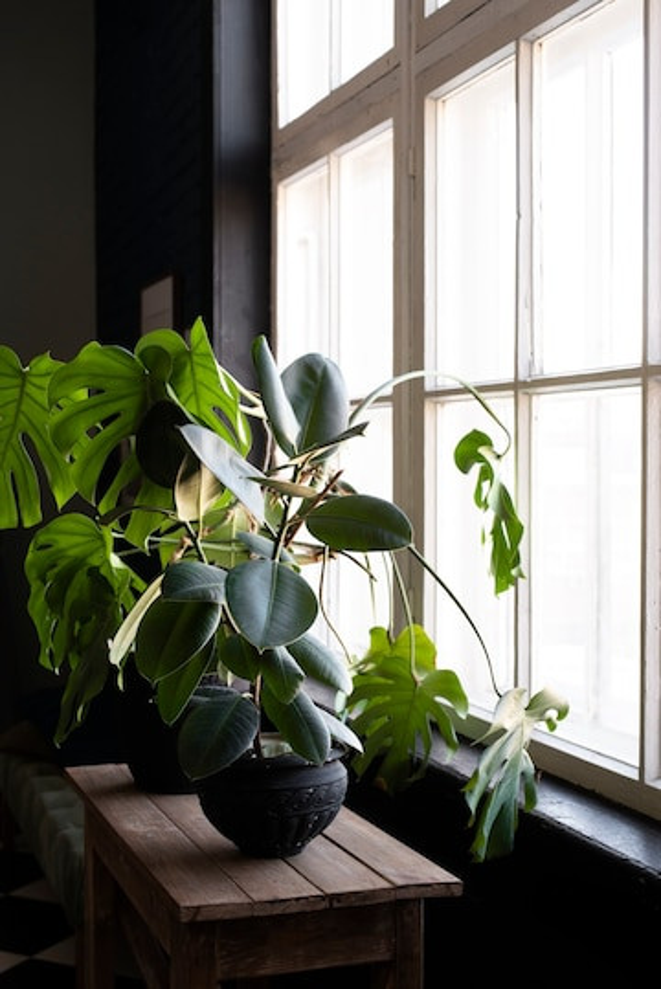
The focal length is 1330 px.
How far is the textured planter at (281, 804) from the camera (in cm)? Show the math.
Opposite edges: (196, 791), (347, 791)
Actual size: about 22.5 cm
Size in the image = 347 - 196 = 151 px
Distance = focal length * actual size / size in the image = 1330 * 22.5 / 151 = 198.2 cm
